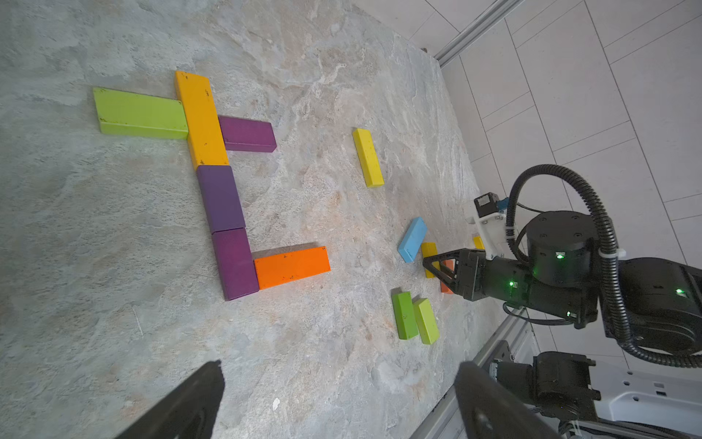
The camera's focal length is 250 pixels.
* **depth reading for the spot at (482, 39) (millimetres):** 673
* **depth of the spot at (587, 277) (millimetres):** 271
* **the spot at (296, 190) depth (from camera) (millimetres):** 297
* **far object the spot at (350, 424) vs the spot at (448, 329):** spot at (448, 329)
* **viewer distance to the spot at (575, 267) (millimetres):** 266
* **camera range to the spot at (569, 292) (millimetres):** 290
* **point-to-point distance the spot at (482, 39)–the spot at (569, 292) (millimetres):** 687
